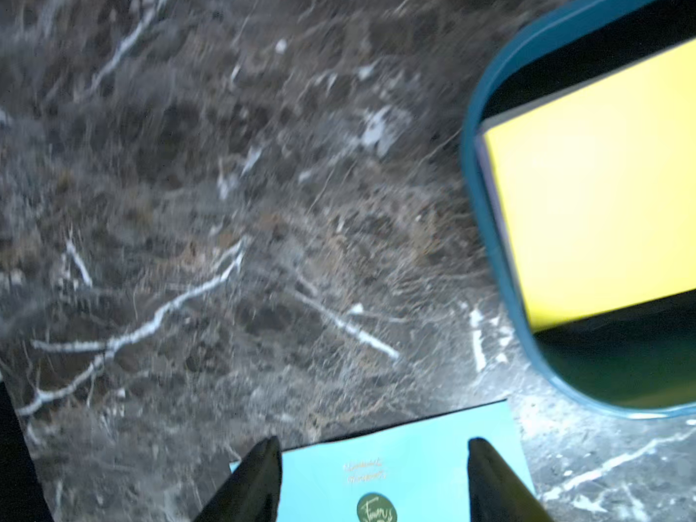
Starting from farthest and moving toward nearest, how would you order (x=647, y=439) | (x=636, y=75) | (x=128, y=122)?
1. (x=128, y=122)
2. (x=647, y=439)
3. (x=636, y=75)

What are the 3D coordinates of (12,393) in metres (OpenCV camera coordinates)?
(-0.317, 0.118, 0.331)

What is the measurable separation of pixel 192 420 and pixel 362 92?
0.271 meters

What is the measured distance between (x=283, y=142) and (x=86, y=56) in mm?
176

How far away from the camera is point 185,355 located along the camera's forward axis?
274mm

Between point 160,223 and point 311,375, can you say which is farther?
point 160,223

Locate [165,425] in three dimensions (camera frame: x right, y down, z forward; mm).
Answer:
(-153, 130, 287)

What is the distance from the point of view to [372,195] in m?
0.221

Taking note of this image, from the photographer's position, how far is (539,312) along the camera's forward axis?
0.529 ft

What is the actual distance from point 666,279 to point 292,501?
28.1 cm

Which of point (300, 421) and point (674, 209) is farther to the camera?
point (300, 421)

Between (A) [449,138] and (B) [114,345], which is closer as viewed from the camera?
(A) [449,138]

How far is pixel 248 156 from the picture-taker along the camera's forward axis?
0.794 feet

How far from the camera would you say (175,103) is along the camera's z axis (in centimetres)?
25.3

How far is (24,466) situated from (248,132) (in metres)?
0.389

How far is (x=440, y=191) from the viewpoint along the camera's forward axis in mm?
209

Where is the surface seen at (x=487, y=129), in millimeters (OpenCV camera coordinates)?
(58, -51, 135)

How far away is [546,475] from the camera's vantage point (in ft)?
0.684

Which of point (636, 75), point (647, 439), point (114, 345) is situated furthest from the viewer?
point (114, 345)

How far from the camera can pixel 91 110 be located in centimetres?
27.4

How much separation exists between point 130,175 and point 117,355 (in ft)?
0.465

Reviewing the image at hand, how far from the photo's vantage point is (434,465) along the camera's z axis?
22.8cm

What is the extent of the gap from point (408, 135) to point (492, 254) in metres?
0.096
